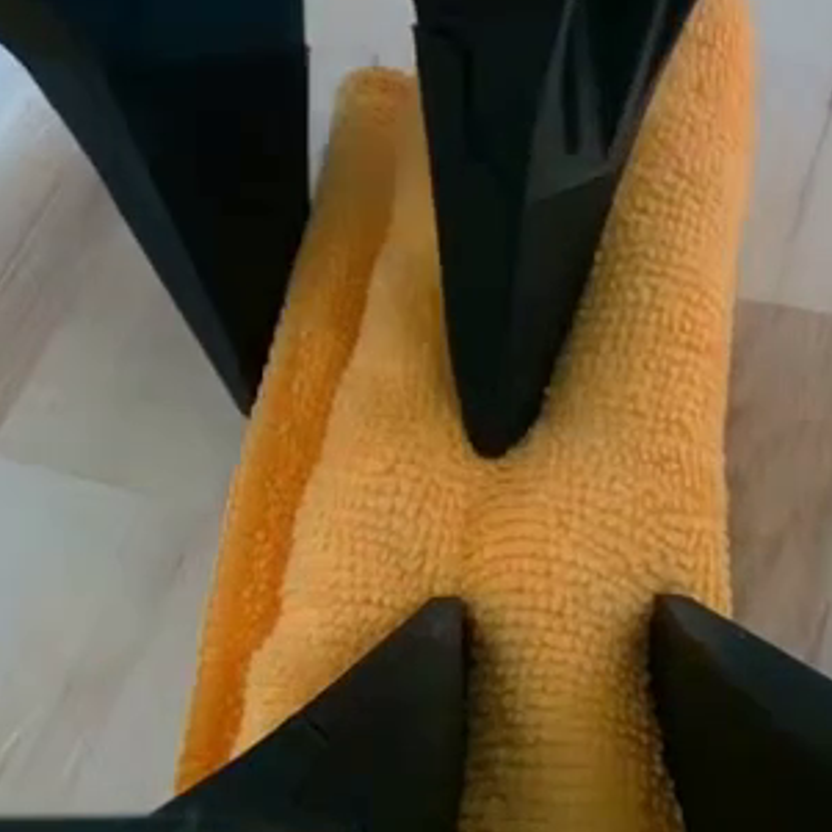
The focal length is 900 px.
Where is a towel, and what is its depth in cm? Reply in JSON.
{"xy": [380, 521], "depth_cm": 10.9}
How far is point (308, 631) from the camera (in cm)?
10.6
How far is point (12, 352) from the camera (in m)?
0.15
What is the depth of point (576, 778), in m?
0.10
